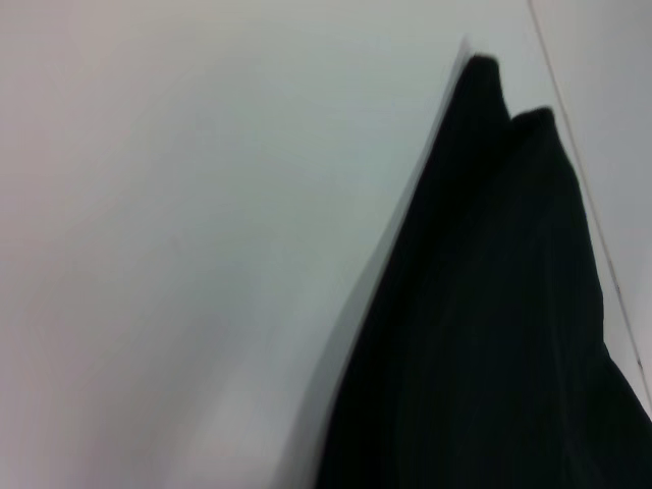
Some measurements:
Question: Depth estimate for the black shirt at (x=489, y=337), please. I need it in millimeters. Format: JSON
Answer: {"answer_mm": 224}

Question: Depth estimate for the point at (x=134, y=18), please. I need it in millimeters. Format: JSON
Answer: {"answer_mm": 128}

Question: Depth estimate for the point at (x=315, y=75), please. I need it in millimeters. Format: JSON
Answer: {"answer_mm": 176}

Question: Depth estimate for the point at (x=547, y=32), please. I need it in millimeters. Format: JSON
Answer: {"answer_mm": 335}

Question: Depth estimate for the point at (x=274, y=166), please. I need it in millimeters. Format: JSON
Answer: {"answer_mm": 162}

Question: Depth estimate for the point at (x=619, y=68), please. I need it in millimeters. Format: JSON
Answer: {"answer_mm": 480}

